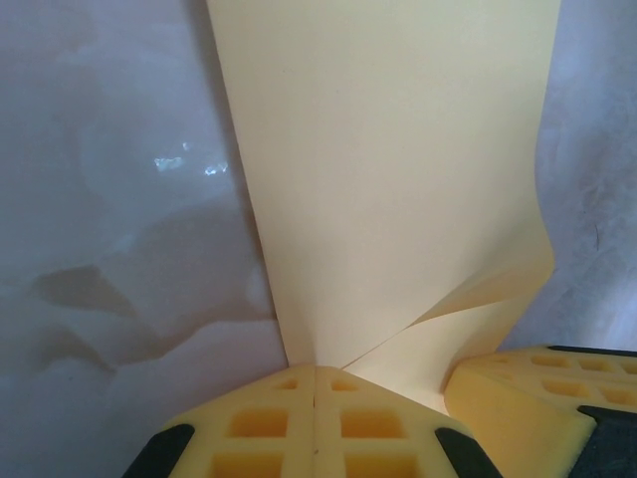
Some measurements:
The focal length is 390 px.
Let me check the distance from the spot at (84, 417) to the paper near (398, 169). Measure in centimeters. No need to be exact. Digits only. 8
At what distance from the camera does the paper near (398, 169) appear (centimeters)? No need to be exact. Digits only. 9
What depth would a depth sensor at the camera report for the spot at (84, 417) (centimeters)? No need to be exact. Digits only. 7
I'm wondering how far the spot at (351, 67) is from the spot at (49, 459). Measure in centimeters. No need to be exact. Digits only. 9
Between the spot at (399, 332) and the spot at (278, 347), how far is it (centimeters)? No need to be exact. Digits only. 4
